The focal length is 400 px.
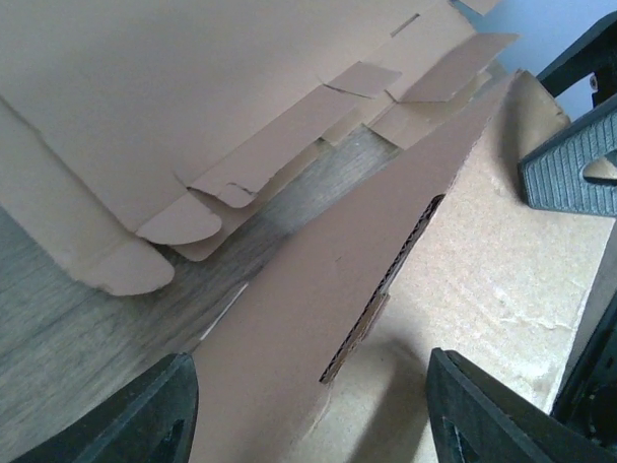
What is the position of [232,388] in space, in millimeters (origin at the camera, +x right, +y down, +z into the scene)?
(-28, 58, 146)

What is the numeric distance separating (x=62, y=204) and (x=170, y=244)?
89 millimetres

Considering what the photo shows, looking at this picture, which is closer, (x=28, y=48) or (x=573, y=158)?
(x=573, y=158)

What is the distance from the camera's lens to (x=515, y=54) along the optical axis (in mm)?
557

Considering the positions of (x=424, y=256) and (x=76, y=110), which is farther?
(x=76, y=110)

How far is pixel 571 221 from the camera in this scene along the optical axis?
0.129 metres

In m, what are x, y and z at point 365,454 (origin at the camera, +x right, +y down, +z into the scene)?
(0.012, 0.048, 0.086)

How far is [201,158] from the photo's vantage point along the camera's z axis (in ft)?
1.154

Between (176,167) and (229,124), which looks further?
(229,124)

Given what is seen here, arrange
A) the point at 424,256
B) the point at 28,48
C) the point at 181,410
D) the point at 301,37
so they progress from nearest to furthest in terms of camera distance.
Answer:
the point at 181,410
the point at 424,256
the point at 28,48
the point at 301,37

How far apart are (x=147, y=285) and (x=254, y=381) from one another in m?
0.200

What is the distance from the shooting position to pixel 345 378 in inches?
3.47

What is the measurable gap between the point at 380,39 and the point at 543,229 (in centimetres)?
39.6

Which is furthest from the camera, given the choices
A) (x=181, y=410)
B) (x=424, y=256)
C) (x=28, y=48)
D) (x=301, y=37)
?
(x=301, y=37)

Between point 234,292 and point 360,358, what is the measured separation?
0.262 m

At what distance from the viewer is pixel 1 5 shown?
1.052 ft

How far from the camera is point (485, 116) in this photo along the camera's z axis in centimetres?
13.0

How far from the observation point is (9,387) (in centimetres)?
27.4

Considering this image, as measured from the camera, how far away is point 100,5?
1.147 ft

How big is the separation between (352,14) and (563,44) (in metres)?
0.289

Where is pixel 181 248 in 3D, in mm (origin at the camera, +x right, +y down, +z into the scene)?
(-104, 14, 325)

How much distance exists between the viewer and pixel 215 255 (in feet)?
1.124

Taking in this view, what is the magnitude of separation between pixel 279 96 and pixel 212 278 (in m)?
0.189
